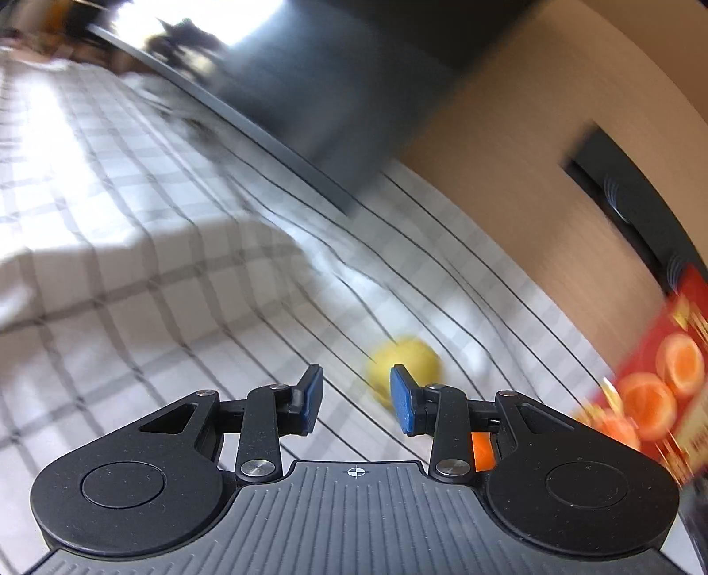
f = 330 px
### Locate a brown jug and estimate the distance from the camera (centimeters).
not in this picture

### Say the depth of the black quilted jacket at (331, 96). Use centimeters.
not in frame

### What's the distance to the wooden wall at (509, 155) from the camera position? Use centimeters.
36.5

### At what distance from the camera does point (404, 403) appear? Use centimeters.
11.1

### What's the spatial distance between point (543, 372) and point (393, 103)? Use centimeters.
38.1

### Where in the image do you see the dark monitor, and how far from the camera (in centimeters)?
(319, 102), 28.1 centimetres

